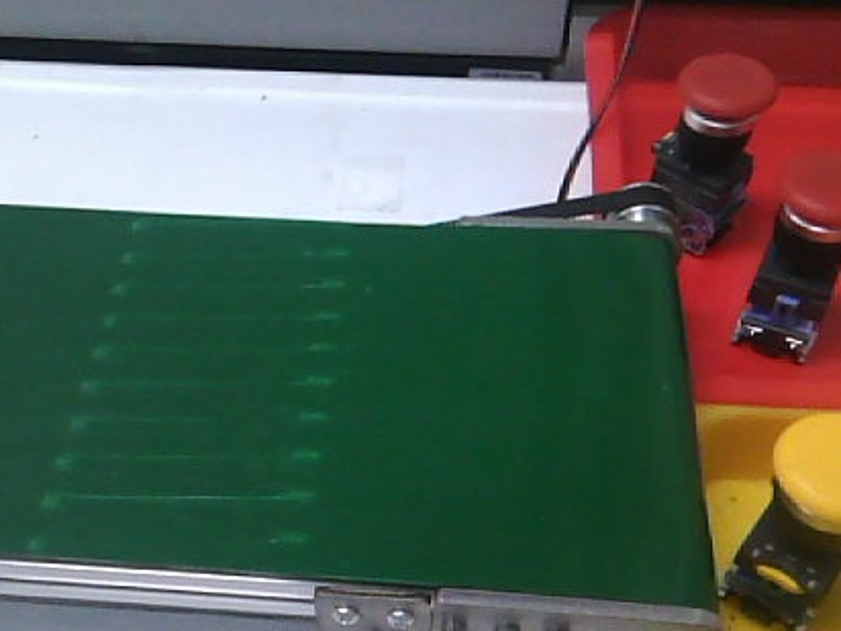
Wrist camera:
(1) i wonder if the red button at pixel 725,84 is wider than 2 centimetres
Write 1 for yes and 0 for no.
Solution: 1
